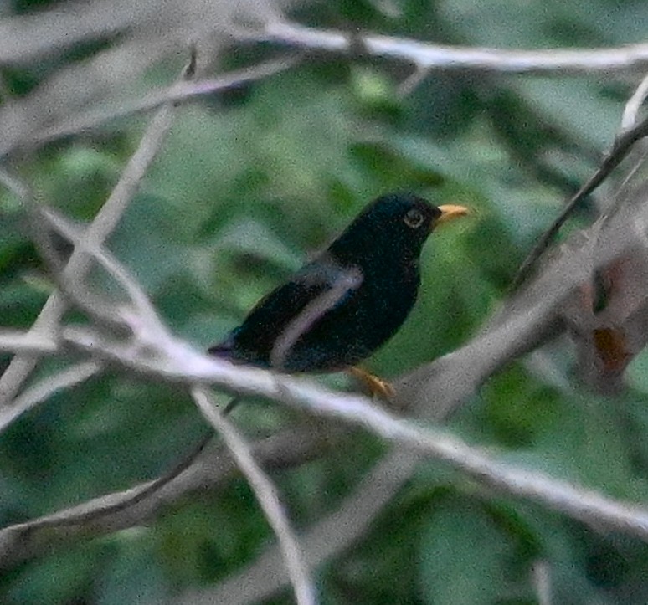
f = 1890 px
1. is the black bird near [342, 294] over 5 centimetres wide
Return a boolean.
True
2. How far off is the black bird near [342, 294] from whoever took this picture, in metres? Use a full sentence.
Measured from the camera, the black bird near [342, 294] is 1.160 metres away.
